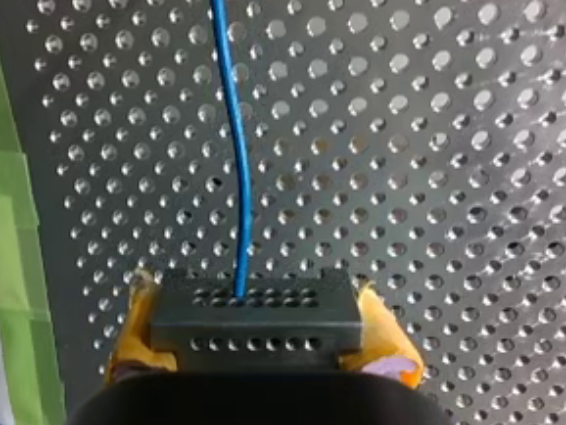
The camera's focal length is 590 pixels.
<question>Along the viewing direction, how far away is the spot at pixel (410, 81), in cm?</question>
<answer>Approx. 30.0 cm</answer>
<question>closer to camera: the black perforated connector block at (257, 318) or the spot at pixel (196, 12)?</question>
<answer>The black perforated connector block at (257, 318)</answer>
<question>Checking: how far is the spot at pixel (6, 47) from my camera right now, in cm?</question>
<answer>Approx. 31.7 cm</answer>
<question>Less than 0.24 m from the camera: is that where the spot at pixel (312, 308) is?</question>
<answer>Yes</answer>
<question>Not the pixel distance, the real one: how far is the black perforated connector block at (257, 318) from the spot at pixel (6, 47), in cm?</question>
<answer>Approx. 27.2 cm</answer>
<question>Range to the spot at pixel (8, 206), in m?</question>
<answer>Approx. 0.352 m</answer>
